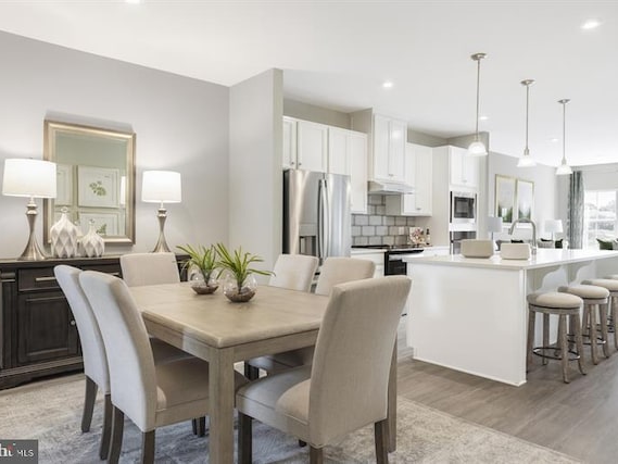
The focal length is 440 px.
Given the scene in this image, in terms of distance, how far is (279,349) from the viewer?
1.69 meters

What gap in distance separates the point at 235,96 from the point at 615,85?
12.8 ft

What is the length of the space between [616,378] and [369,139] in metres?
3.55

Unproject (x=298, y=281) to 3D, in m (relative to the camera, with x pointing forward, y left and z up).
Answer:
(2.89, 0.07, -0.33)

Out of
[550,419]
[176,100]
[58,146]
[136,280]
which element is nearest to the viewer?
[550,419]

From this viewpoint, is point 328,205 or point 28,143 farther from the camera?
point 328,205

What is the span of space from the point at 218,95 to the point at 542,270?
355cm

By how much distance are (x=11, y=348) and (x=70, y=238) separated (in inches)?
33.6

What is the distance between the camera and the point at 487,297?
3.23 m

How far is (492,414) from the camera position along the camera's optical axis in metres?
2.60

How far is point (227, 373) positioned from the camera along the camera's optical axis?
1.54m

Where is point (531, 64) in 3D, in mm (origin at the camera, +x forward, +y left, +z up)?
(3902, -1992, 1496)

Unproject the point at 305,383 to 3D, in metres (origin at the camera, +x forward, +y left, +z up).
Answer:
(1.76, 0.01, -0.61)

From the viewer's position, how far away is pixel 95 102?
380 cm

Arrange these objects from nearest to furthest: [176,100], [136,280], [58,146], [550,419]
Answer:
[550,419] < [136,280] < [58,146] < [176,100]

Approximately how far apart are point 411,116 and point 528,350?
353 cm

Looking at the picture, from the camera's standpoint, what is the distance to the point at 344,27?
325 cm

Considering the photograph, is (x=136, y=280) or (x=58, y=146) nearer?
(x=136, y=280)

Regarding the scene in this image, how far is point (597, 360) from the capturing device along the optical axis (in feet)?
11.9

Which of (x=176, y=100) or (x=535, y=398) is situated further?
(x=176, y=100)

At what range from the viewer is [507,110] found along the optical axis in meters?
5.44

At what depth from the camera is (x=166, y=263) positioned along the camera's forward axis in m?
3.16

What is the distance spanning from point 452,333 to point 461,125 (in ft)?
12.7
